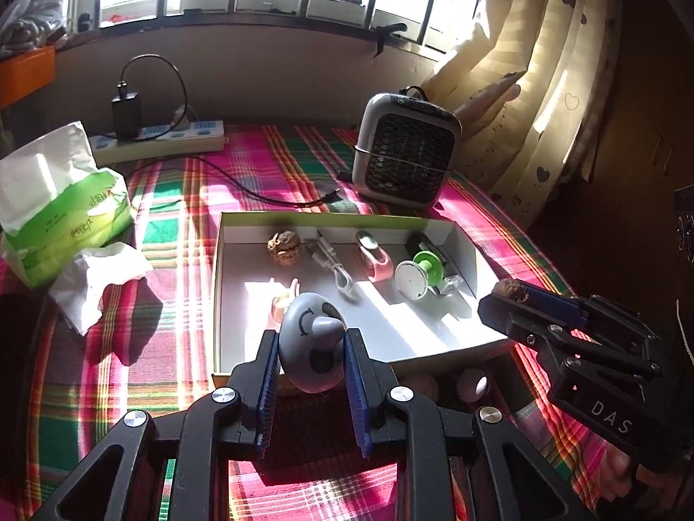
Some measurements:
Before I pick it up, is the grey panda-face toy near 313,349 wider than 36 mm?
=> no
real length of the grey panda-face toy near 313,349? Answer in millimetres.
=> 43 mm
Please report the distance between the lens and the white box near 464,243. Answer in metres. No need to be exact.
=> 0.27 m
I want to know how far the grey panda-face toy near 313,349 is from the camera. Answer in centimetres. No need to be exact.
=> 11 cm
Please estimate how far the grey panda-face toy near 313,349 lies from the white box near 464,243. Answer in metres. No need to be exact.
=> 0.23 m
